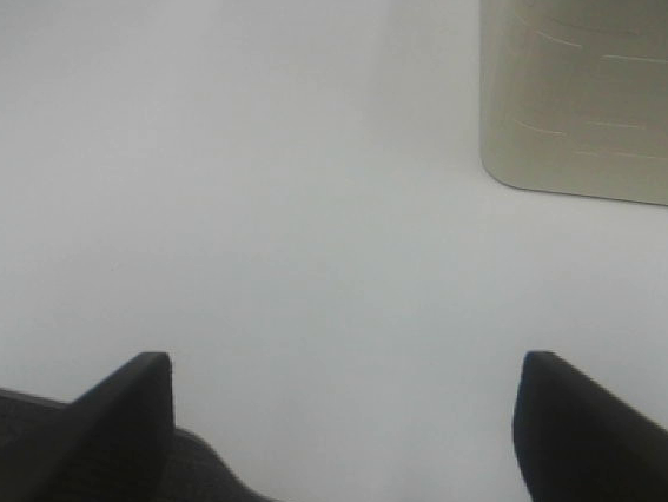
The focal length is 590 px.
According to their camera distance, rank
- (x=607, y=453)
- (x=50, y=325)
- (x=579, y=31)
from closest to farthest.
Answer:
(x=607, y=453), (x=579, y=31), (x=50, y=325)

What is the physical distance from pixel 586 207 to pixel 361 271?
166mm

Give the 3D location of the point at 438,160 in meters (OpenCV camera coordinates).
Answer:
(0.078, -0.067, 0.434)

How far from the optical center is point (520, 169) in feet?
1.312

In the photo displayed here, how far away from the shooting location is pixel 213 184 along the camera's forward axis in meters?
0.420

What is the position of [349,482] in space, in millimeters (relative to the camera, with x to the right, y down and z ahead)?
(8, 120, 309)

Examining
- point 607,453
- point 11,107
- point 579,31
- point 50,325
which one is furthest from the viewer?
point 11,107

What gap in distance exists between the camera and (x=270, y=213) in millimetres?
406

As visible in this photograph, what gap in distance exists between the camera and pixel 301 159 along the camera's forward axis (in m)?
0.434

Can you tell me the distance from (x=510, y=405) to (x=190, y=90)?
336mm

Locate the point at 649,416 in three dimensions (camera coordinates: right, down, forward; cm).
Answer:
(17.5, 9.2, 32.8)

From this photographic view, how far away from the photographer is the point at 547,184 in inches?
16.04

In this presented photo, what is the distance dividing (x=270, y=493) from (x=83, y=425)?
241 mm

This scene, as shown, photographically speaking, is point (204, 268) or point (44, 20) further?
point (44, 20)

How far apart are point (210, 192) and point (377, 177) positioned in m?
0.120

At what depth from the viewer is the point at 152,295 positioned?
370 millimetres

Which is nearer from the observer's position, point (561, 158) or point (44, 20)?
point (561, 158)

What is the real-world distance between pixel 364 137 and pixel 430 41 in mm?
130

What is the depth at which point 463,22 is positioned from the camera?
52.6 centimetres

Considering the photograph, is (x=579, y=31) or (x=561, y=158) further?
(x=561, y=158)

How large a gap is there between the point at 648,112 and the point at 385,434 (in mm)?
235

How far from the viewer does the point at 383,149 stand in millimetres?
441

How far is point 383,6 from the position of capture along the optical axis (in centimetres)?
53.8
